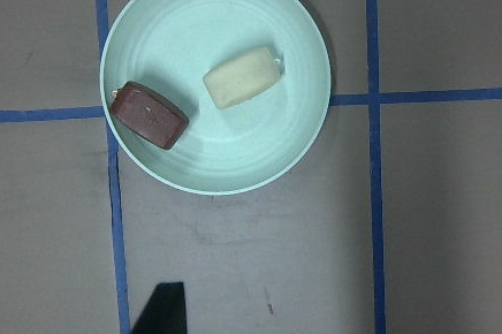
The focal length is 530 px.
- Which horizontal direction does the cream bun near column 240, row 77 take toward the brown bun near column 149, row 113 in this image, right or left?
- Left
- From this view, does the cream bun near column 240, row 77 appear wider than 8 cm?
- No
- Does the brown bun near column 149, row 113 come in narrower than 2.3 cm?
- No
